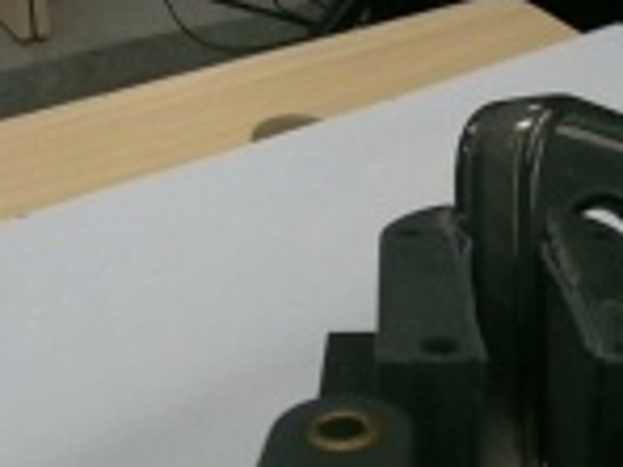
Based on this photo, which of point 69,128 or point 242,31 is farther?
point 242,31

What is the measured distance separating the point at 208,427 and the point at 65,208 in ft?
0.421

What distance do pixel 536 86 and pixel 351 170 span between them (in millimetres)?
142

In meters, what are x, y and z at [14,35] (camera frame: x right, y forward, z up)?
(-0.545, 1.772, 0.369)

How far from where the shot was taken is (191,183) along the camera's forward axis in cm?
41.7

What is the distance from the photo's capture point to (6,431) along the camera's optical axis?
0.313 metres

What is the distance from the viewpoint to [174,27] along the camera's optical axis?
1850mm

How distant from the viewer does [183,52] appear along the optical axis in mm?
1778

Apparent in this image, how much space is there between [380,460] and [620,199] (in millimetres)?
73

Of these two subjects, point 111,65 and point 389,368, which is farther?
point 111,65

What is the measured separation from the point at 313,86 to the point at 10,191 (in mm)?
178

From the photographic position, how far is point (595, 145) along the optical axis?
0.119m

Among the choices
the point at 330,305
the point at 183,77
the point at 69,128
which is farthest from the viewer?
the point at 183,77

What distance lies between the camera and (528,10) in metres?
0.626

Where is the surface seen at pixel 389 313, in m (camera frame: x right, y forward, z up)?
(0.008, 0.087, -0.008)

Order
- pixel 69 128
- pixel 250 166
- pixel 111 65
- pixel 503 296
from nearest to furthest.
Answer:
1. pixel 503 296
2. pixel 250 166
3. pixel 69 128
4. pixel 111 65

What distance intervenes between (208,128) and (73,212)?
4.35 inches

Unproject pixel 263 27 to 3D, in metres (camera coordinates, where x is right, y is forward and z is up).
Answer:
(-0.092, 1.865, 0.416)

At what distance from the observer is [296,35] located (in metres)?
1.850

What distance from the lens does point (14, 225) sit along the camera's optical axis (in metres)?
0.386

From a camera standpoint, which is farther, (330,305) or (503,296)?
(330,305)

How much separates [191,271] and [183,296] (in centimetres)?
1.4

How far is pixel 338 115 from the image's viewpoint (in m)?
0.505
